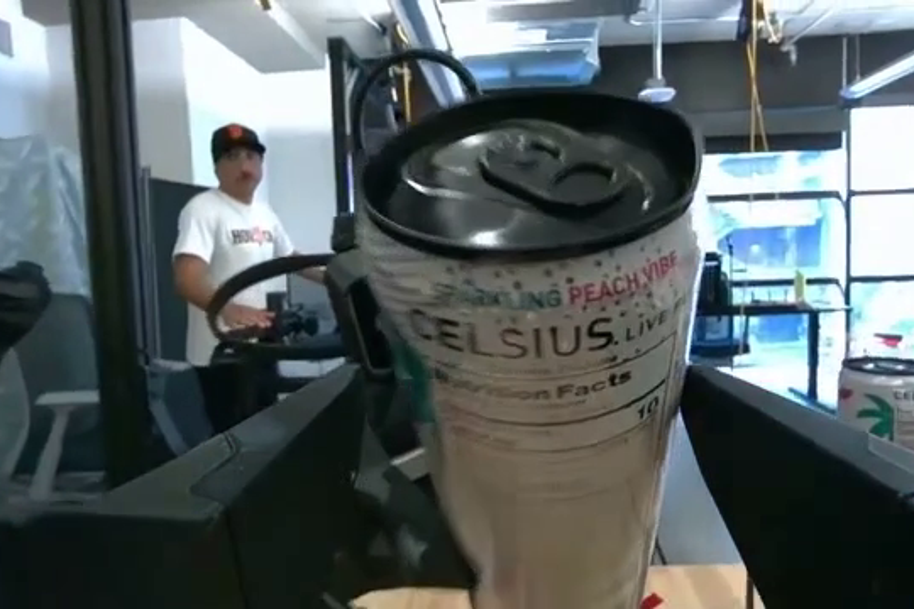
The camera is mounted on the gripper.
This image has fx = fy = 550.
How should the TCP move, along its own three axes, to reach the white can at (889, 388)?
Right: 237 millimetres, down: 113 millimetres, forward: 199 millimetres
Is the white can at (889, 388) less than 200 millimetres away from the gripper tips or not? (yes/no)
No
